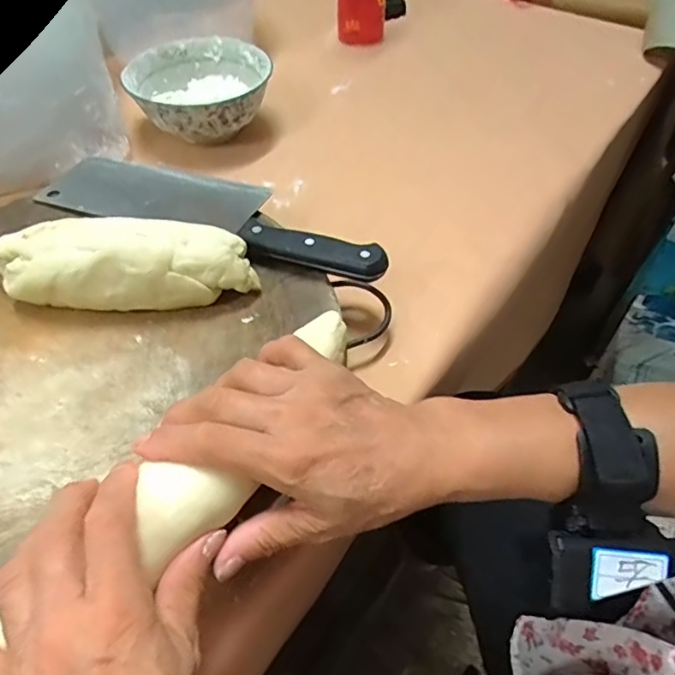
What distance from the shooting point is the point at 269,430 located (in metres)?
0.257

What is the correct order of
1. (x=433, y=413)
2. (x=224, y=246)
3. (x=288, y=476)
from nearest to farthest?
(x=288, y=476), (x=433, y=413), (x=224, y=246)

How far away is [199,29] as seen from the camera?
0.744 meters

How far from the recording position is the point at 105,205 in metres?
0.442

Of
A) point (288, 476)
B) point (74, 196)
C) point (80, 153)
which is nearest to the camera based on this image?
point (288, 476)

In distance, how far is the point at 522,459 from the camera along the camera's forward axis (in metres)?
0.259

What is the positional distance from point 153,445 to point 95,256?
5.61 inches

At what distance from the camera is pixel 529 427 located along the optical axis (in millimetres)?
268

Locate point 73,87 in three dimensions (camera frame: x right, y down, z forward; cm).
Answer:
(-24.9, -23.5, 51.5)

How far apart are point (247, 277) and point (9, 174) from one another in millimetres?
288

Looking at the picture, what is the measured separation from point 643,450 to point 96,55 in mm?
581

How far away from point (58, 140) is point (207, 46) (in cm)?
20.6

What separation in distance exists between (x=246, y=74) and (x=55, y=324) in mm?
374

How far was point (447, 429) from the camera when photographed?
0.879 feet

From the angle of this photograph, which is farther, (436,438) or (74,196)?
(74,196)

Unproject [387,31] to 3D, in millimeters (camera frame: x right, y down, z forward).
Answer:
(73, -446, 796)

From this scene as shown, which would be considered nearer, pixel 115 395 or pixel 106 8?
pixel 115 395

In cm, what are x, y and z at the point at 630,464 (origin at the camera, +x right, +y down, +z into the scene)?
(13.3, 5.8, 24.8)

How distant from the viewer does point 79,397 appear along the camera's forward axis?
323 mm

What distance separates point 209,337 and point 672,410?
0.264m

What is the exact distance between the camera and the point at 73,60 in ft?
1.678

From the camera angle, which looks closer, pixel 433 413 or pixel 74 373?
pixel 433 413

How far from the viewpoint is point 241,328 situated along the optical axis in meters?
0.359
